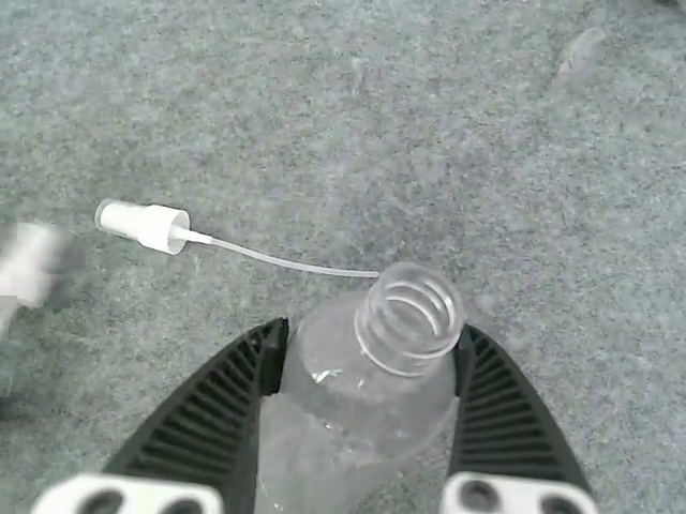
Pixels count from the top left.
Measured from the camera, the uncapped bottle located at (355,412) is 0.124 m away.
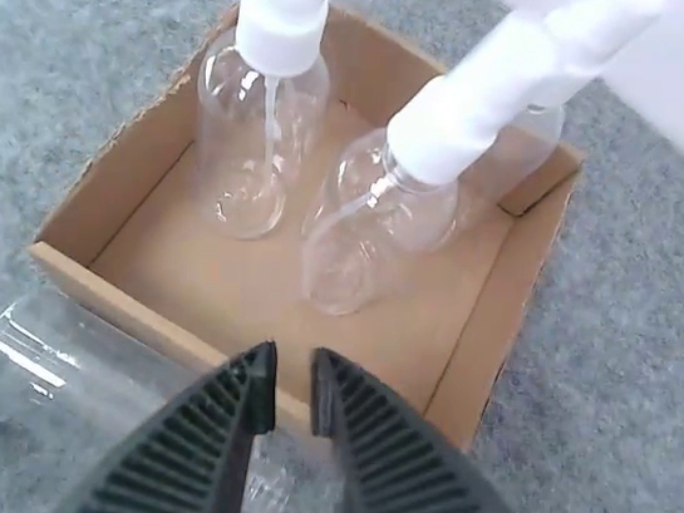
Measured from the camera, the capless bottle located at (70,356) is 0.216 m away.
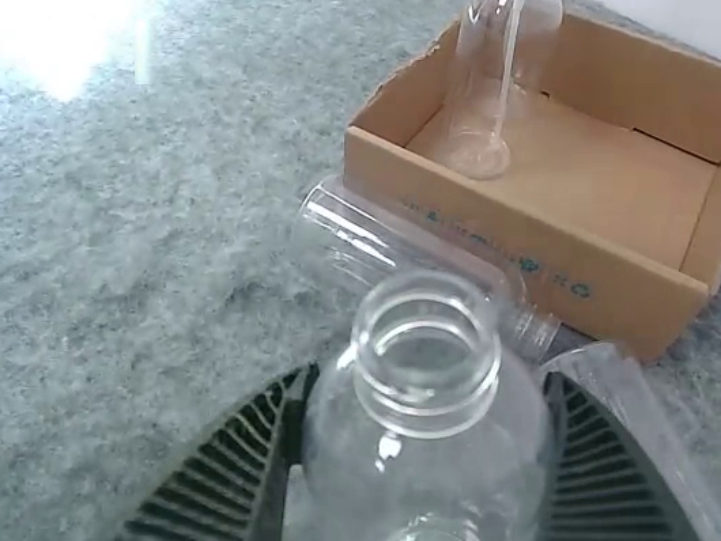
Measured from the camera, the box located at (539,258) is 0.247 m away.
